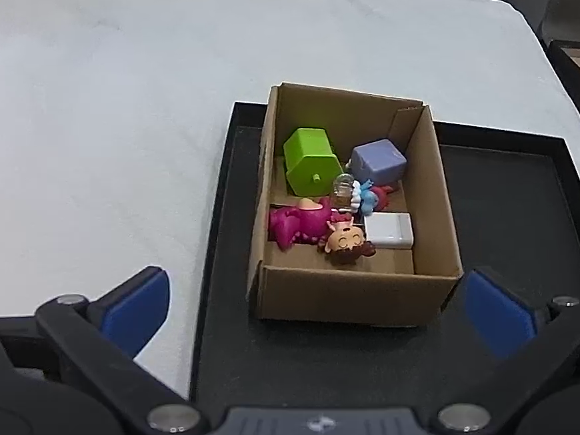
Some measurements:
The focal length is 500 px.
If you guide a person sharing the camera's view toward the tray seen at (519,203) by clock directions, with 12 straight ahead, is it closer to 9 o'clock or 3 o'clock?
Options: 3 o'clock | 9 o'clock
3 o'clock
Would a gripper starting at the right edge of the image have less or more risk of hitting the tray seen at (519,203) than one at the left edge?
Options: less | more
more
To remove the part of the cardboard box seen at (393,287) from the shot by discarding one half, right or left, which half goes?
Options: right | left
right
